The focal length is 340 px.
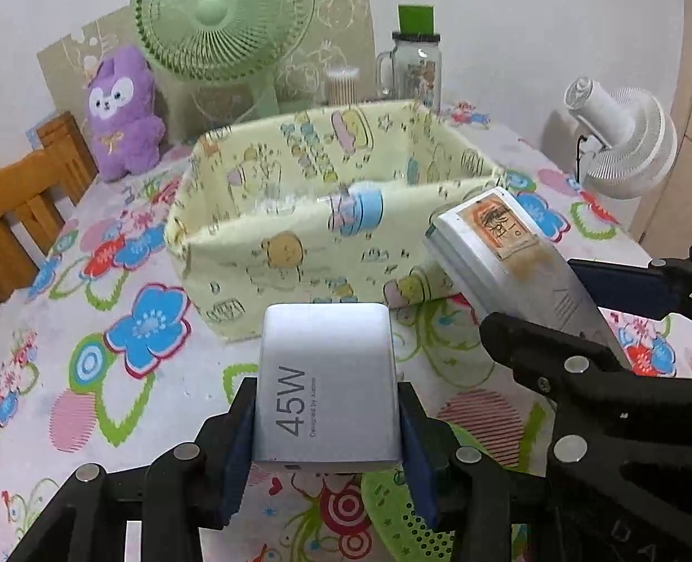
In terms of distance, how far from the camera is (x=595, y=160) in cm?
58.4

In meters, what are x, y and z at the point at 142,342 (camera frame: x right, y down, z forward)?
(-0.162, 0.047, 0.236)

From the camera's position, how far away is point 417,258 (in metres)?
0.201

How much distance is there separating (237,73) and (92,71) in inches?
12.75

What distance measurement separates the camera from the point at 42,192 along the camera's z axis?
476mm

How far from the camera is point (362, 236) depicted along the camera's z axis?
17.9cm

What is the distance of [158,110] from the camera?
1.610 feet

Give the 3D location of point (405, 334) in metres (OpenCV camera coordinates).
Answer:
(0.041, 0.036, 0.228)

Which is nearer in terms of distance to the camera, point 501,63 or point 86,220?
point 86,220

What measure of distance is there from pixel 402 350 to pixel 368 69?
1.776 feet

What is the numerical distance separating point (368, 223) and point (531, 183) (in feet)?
0.948

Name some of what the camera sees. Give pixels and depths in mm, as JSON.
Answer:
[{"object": "remote", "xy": [498, 238], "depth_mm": 119}]

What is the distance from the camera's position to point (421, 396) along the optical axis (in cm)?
19.6

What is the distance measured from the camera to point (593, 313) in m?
0.113

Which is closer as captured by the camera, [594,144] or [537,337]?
[537,337]

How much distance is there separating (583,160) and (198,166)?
75.6 cm

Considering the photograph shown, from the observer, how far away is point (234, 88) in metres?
0.508

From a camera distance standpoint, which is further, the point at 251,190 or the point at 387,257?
the point at 251,190
